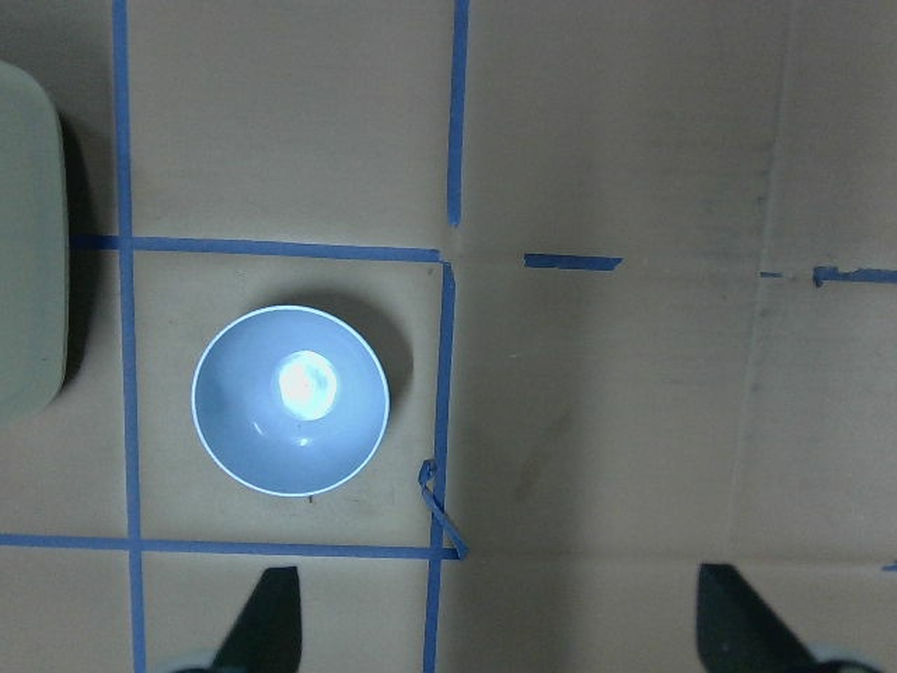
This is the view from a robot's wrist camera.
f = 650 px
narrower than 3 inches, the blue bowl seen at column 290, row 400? no
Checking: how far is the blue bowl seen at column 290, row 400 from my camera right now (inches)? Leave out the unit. 19.5
